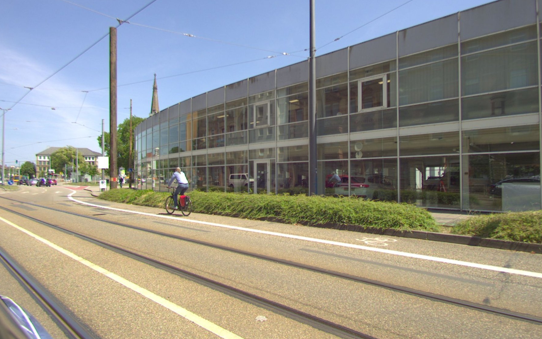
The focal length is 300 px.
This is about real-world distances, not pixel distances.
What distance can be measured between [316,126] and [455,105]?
19.0ft

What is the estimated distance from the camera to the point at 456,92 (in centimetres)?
1116

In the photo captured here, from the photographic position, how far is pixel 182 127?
27858mm

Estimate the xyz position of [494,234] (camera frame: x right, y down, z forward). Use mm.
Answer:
(4692, 1321, 6404)

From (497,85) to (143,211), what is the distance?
1461cm

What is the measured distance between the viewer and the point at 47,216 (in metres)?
11.8

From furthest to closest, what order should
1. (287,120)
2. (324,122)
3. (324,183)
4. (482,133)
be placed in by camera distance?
(287,120)
(324,183)
(324,122)
(482,133)

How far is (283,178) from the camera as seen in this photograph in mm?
34348

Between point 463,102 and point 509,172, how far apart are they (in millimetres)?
3126

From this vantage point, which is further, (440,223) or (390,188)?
(390,188)

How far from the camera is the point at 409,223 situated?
7.53 meters

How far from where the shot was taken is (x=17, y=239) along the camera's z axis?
24.2ft

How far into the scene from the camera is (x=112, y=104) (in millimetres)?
23111

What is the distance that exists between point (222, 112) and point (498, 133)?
47.5 ft

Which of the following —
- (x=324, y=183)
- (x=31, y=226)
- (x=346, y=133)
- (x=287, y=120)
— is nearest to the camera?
(x=31, y=226)

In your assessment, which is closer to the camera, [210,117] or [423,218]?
[423,218]

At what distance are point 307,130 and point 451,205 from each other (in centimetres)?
692

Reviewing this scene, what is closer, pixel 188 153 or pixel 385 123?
pixel 385 123

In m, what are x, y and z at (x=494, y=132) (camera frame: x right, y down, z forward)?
(8.02, -1.30, 10.94)

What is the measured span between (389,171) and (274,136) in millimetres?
27582

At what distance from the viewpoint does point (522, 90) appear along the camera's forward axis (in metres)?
9.85

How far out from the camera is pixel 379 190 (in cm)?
1457

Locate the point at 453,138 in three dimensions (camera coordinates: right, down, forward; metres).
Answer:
(7.22, -1.19, 12.00)
